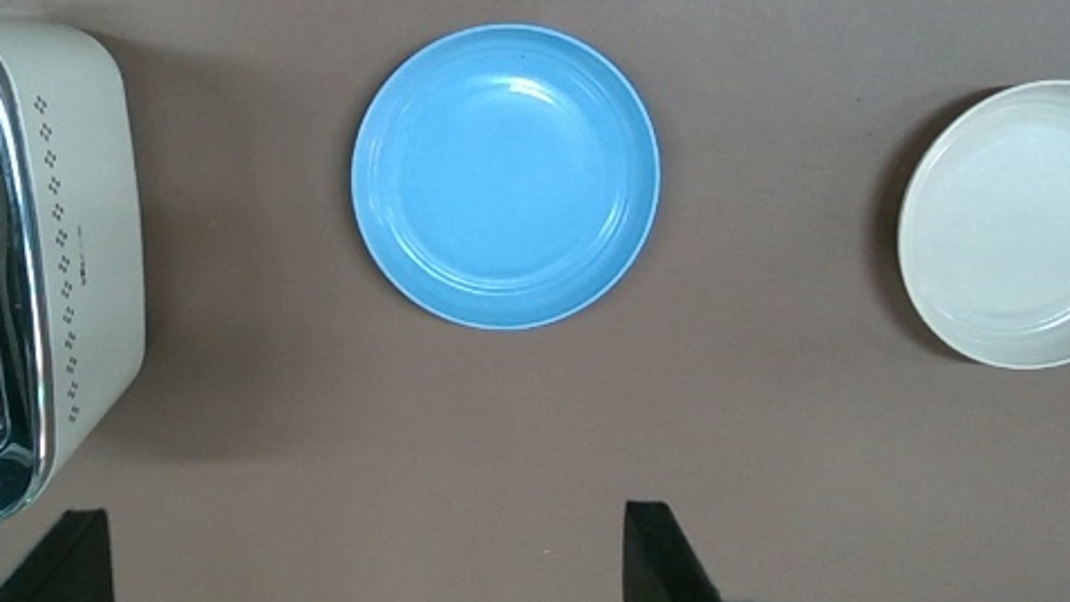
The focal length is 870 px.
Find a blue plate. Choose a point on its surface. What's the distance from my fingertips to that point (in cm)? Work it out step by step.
Where the fingertips would meet: at (373, 525), depth ≈ 16.4 cm
Blue plate: at (507, 153), depth ≈ 57.2 cm
Forward = object depth - fingertip depth = 57.2 - 16.4 = 40.8 cm
Right of the fingertips ≈ 6.2 cm
Down from the fingertips ≈ -9.1 cm
Distance = √(forward² + right² + down²) = √(40.8² + 6.2² + (-9.1)²) = 42.3 cm
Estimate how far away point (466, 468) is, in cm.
61.3
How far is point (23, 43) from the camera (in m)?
0.433
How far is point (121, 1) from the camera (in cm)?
55.3
